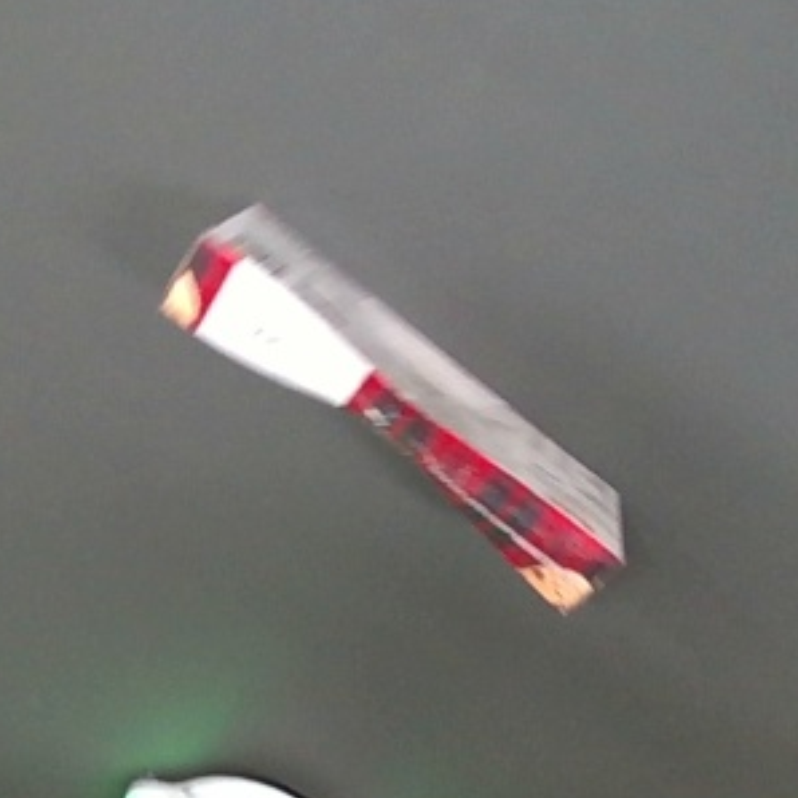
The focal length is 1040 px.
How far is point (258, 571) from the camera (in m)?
0.61
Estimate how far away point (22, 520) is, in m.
0.64
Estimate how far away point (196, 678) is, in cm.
66.6
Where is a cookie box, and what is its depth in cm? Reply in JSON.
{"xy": [392, 408], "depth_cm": 46.2}
